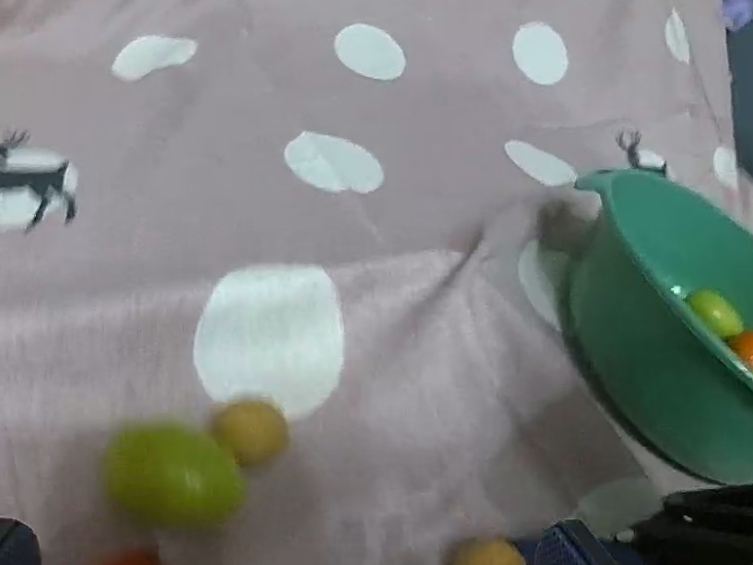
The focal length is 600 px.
Question: Order the oval green fruit at <171, 474> and the green bowl at <658, 245> by distance to the camera: which is closest?
Answer: The oval green fruit, by the look of it.

Question: Do you know how wide the oval green fruit at <171, 474> is? Use millimeters. A rough figure will do.
Answer: Probably around 44 mm.

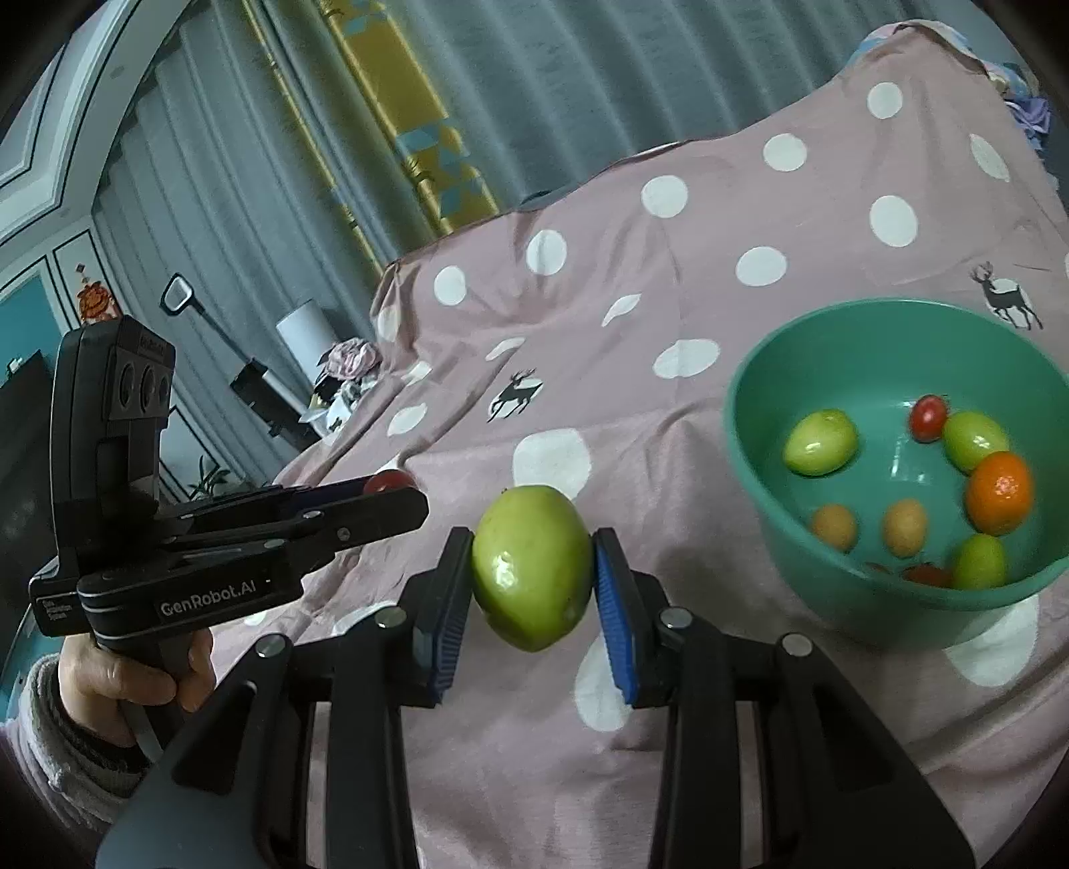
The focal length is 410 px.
Question: Order the green bowl at <870, 357> and the green fruit at <532, 553> by distance to the camera: which is closest?
Answer: The green fruit, by the look of it.

Question: Do you know how wide the green fruit at <532, 553> is? Use millimeters. A rough figure will do.
Answer: Probably around 32 mm.

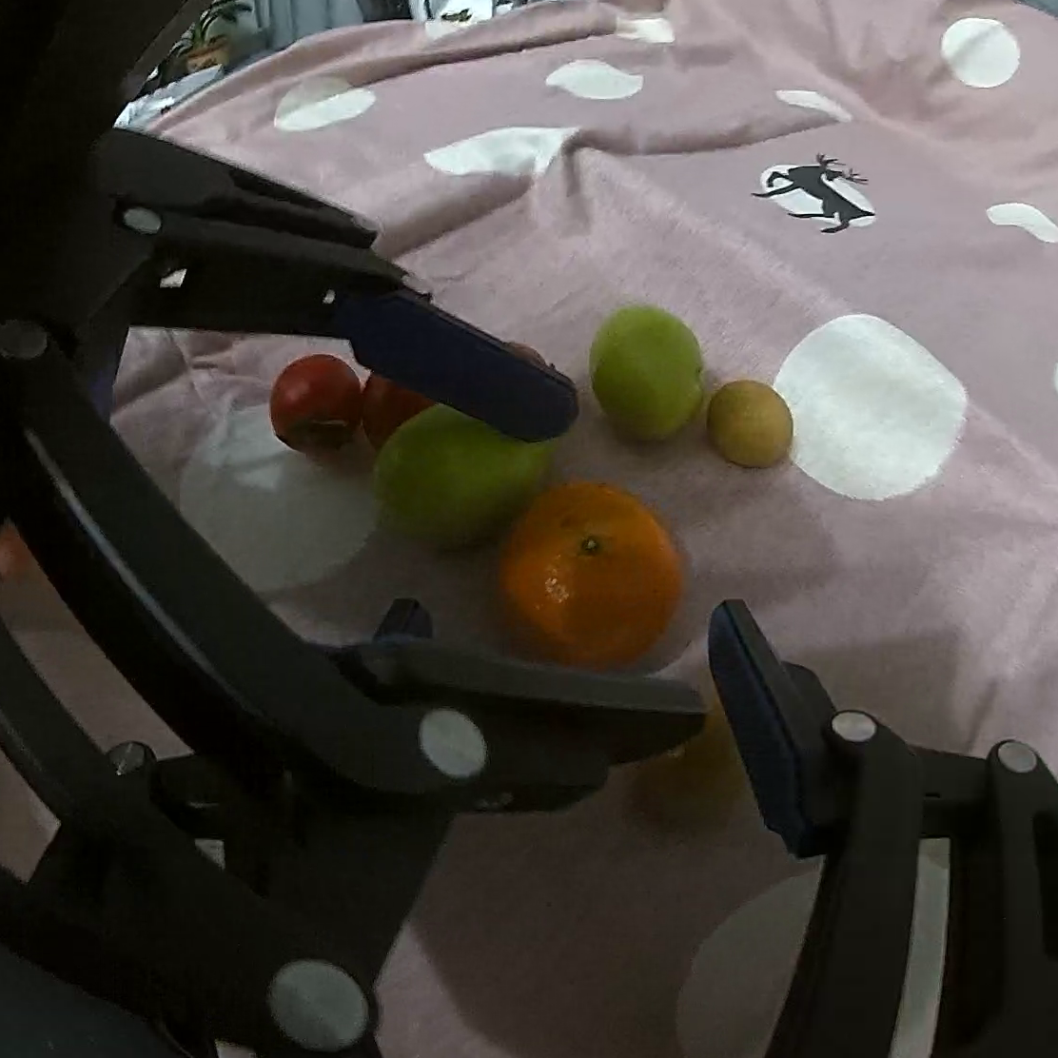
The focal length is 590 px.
Question: Do you know how wide the tan round fruit at <747, 416> is? Use millimeters. A rough figure will do.
Answer: Probably around 26 mm.

